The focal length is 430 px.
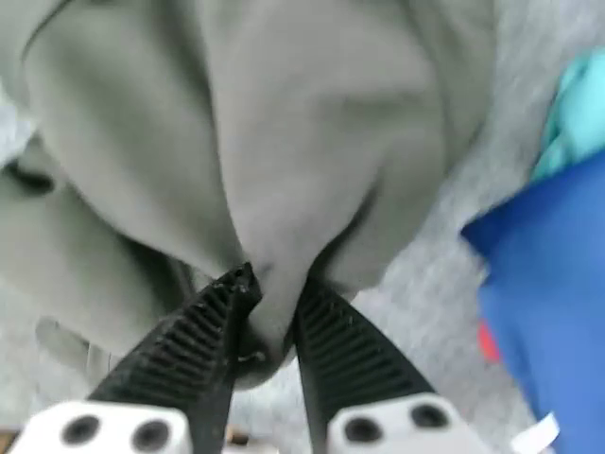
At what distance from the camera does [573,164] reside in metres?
0.126

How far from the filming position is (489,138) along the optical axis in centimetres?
15.9

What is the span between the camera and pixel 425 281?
19.8 cm

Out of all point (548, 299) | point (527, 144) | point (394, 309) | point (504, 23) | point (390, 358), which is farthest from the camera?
point (394, 309)

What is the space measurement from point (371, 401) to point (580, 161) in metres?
0.094

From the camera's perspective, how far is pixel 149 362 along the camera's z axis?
0.089m

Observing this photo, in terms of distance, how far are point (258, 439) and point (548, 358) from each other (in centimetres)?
21.0

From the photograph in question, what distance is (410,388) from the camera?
86 millimetres

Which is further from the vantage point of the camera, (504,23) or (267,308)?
(504,23)

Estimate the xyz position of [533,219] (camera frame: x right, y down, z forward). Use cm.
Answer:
(6.6, 0.0, 12.0)

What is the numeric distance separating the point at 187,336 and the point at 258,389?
17.0 centimetres

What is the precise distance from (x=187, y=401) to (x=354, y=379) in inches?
1.32

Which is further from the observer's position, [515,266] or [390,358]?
[515,266]

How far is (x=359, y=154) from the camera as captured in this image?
0.406 ft

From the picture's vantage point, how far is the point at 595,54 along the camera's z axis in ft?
0.419

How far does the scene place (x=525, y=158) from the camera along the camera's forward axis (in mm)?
162

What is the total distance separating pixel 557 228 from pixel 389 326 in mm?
115

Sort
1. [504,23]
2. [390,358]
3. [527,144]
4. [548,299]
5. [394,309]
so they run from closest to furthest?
[390,358], [548,299], [504,23], [527,144], [394,309]

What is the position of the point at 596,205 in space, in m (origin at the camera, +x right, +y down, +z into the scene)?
(0.079, -0.004, 0.114)

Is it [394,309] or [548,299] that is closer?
[548,299]

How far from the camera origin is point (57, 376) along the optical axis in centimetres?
26.0

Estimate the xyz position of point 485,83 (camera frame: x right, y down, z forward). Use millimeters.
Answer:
(63, -46, 145)

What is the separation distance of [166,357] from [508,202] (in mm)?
104
